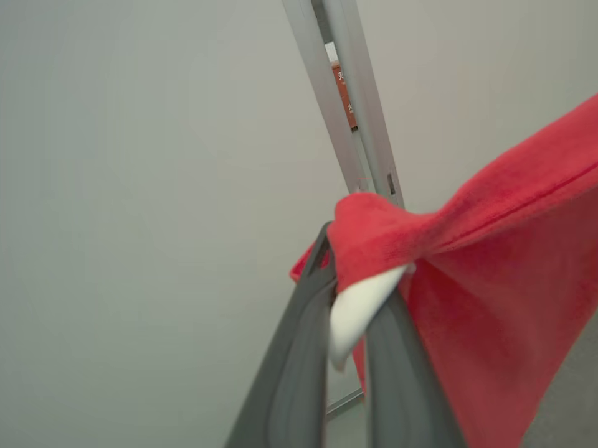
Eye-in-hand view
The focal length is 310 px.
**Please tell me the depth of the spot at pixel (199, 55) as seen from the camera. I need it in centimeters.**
The spot at pixel (199, 55) sits about 33.8 centimeters away.

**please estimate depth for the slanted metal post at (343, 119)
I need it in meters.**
Maybe 0.392 meters.

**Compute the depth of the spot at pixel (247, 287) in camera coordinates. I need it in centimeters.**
Somewhere near 47.6 centimeters.

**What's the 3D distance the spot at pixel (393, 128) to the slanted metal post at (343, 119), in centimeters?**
Approximately 7.5 centimeters.

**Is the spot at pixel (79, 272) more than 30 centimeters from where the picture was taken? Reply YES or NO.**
YES.

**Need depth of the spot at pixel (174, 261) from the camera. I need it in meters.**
0.436 meters.

